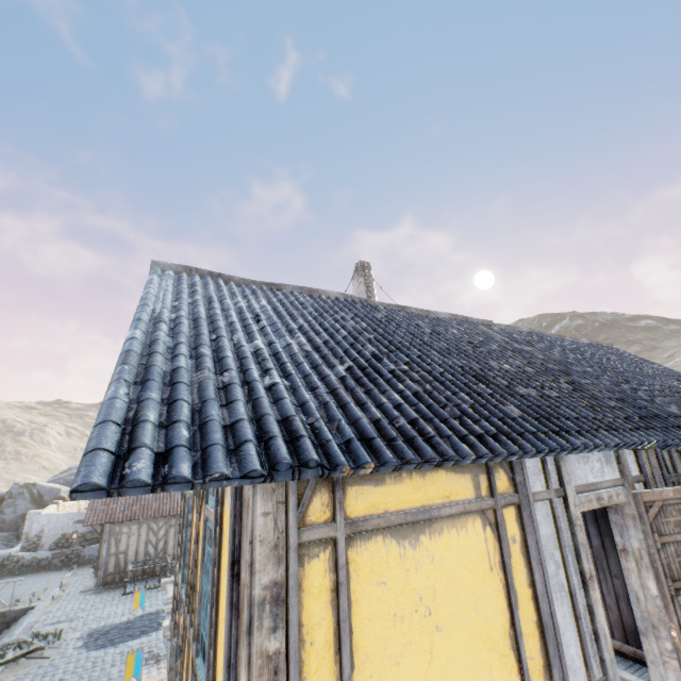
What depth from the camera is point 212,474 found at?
70.5 inches

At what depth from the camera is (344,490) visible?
278cm

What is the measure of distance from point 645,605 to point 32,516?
29879mm

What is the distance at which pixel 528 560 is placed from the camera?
3438mm

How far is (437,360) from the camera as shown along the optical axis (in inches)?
182

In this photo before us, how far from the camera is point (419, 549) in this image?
9.62 ft

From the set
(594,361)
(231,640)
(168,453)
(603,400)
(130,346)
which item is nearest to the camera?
(168,453)

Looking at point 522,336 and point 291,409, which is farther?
point 522,336

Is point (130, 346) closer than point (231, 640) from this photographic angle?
No

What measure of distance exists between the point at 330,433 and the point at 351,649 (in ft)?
5.10

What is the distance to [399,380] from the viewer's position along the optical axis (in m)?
3.75

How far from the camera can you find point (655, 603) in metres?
4.16

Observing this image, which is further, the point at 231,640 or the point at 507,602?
the point at 507,602

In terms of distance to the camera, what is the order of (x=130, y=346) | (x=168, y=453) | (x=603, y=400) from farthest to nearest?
(x=603, y=400) → (x=130, y=346) → (x=168, y=453)

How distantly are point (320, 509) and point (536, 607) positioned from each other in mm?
2527

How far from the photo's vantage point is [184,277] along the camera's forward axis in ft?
17.2

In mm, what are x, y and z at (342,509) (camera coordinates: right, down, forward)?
(13, 1331, 2688)

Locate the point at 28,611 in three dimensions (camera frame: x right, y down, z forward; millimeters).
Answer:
(-13930, 12079, 15188)

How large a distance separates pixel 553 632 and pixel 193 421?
3.94 meters

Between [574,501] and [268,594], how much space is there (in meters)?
3.57

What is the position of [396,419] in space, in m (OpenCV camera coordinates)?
(0.47, 0.66, 2.85)

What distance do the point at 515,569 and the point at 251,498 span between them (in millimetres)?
2755

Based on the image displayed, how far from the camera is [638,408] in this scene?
5160 mm
